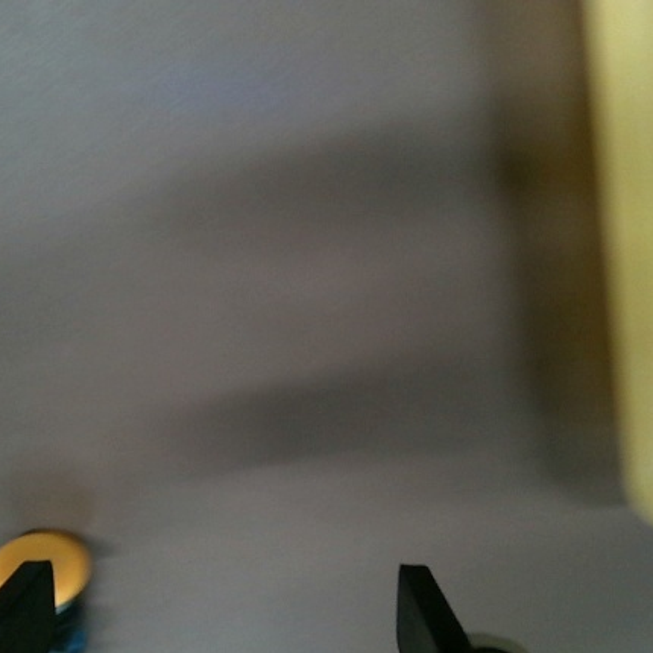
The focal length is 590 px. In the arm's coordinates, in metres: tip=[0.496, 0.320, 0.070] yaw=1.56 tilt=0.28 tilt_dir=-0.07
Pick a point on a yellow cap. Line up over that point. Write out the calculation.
Yellow cap: pixel (67, 553)
Spot straight below the gripper: (244, 444)
Gap right in the picture ≈ -0.076 m
Gap up in the picture ≈ -0.049 m
Picture right, in the arm's axes = (cos(yaw), sin(yaw)) = (cos(1.56), sin(1.56)) = (0.011, 1.000)
Picture up, in the arm's axes = (-sin(yaw), cos(yaw)) = (-1.000, 0.011)
Move = gap right * picture right + gap up * picture up = -0.076 * (0.011, 1.000) + (-0.049) * (-1.000, 0.011) = (0.048, -0.077) m
New position = tip + move = (0.496, 0.320) + (0.048, -0.077) = (0.544, 0.243) m
Length of the move = sqrt(0.048^2 + (-0.077)^2) = 0.091 m
Lined up already (within 0.02 m)? 0.091 >= 0.02, so no
